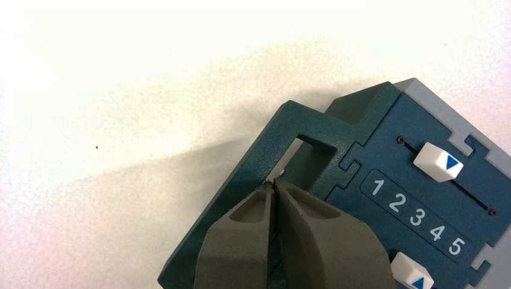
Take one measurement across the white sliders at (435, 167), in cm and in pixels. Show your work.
Actual span ≈ 1.6 cm
Opposite edges: (429, 176), (446, 151)
Span in the image = sqrt((446 - 429)^2 + (176 - 151)^2) = 30 px
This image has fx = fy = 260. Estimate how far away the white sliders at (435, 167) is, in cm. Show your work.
Distance = focal length * actual span / span in the image = 260 * 1.6 / 30 = 13.9 cm
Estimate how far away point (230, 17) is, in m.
0.211
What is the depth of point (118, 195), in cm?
20.9
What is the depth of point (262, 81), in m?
0.215
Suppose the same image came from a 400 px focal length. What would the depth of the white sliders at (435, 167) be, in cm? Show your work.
Distance = focal length * actual span / span in the image = 400 * 1.6 / 30 = 21.3 cm
